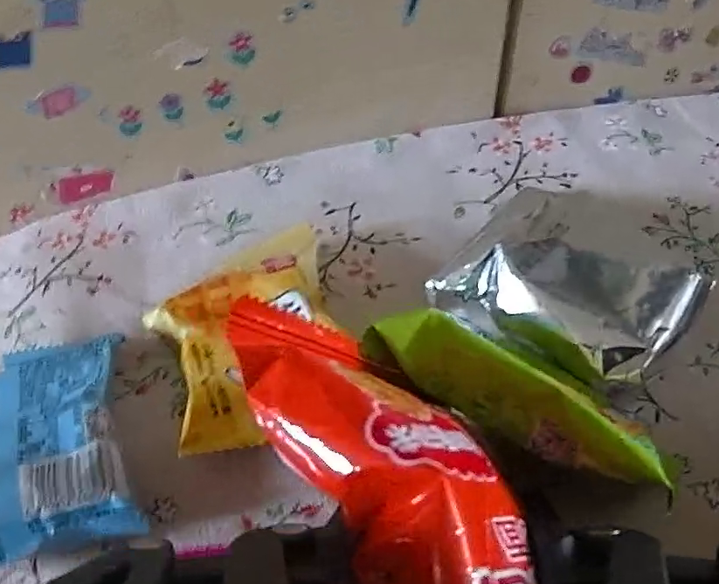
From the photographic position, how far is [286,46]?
0.245m

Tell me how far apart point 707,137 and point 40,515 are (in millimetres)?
334

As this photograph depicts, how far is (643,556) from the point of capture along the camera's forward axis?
82mm

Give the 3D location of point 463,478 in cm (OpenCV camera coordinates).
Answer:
(1.6, 3.0, 10.0)

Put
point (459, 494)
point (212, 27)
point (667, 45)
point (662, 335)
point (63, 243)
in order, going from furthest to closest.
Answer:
point (667, 45)
point (63, 243)
point (212, 27)
point (662, 335)
point (459, 494)

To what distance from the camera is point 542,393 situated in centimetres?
12.9

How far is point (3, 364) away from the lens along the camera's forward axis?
201mm

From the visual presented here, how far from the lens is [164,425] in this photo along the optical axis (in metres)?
0.199

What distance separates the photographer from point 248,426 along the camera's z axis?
18.4 cm

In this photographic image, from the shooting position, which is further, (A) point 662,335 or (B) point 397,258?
(B) point 397,258

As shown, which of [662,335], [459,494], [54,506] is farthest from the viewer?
[662,335]

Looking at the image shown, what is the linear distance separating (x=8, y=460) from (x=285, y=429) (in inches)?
4.19

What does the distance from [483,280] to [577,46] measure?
0.151 m

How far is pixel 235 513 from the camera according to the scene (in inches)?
6.95

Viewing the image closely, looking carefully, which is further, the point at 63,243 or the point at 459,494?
the point at 63,243

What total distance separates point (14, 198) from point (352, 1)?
16.4cm

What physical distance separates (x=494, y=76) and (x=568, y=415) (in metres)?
0.198

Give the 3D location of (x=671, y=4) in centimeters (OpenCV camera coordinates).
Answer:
(14.6, -14.5, 27.0)

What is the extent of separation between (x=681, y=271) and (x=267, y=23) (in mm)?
176

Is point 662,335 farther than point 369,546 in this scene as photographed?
Yes

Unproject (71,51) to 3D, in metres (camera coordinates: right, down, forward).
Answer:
(-0.110, -0.091, 0.217)

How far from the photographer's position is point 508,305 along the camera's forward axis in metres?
0.195

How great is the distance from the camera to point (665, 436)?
0.604 ft
